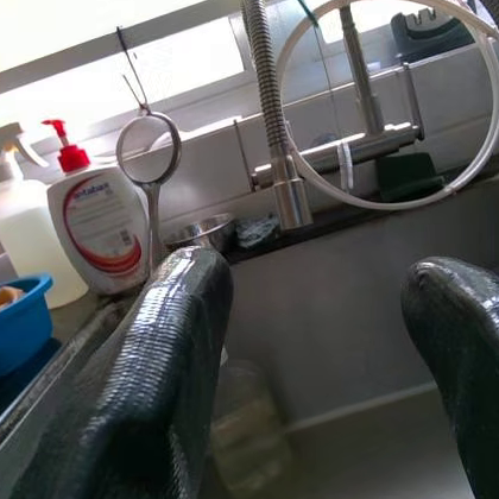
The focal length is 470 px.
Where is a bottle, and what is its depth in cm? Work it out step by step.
Location: (98, 208)
Opposite edges: (78, 148), (123, 291)
Size in pixels = sqrt((123 - 78)^2 + (291 - 148)^2) = 150 px
True size ≈ 15.8 cm
Distance = focal length * true size / size in pixels = 470 * 15.8 / 150 = 49.5 cm
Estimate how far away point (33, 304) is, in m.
0.39
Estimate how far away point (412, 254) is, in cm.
51.5
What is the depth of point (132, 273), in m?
0.51
